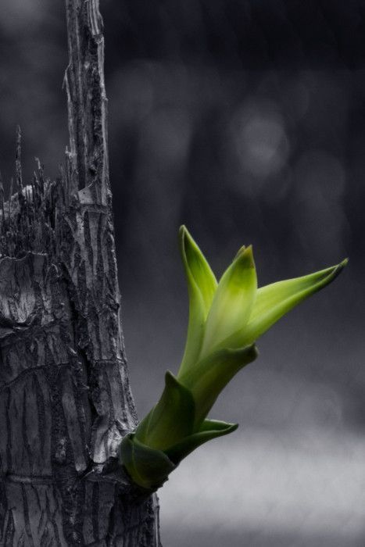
Distance from the green leaf at (196, 294) to the curled leaf at (215, 377)? (in mm) Just the number. 22
